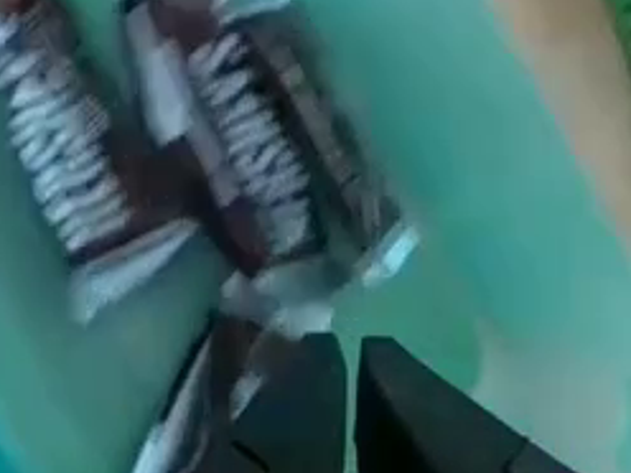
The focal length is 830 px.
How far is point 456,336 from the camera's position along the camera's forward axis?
0.684 ft

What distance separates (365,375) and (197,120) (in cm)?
10.4

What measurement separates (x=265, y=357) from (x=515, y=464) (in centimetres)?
11.6

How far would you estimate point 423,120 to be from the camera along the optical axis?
206 millimetres

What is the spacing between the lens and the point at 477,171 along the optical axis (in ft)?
0.68

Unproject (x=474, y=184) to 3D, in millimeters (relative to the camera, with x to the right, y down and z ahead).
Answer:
(39, -13, 208)

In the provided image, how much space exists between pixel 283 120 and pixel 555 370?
0.278 ft

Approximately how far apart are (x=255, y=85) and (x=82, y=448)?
3.62 inches

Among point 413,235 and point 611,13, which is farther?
point 611,13

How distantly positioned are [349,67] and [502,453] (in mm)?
137

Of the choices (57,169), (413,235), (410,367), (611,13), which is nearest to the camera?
(410,367)

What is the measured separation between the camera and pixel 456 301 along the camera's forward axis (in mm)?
207

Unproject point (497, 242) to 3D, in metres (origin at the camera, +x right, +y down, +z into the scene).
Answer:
(0.044, 0.002, 0.205)

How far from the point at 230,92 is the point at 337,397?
11.1 cm

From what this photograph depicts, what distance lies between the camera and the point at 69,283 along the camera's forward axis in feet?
0.60

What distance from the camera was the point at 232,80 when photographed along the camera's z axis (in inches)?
7.20

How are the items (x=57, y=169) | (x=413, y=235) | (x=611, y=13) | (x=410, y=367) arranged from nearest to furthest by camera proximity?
(x=410, y=367) → (x=57, y=169) → (x=413, y=235) → (x=611, y=13)

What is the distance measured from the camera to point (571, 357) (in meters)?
0.19

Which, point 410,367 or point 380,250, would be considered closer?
point 410,367

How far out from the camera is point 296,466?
2.77 inches

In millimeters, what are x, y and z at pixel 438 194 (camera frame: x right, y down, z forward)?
(30, -10, 206)

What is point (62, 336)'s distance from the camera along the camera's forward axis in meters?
0.19

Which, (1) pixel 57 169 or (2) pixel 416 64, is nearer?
(1) pixel 57 169
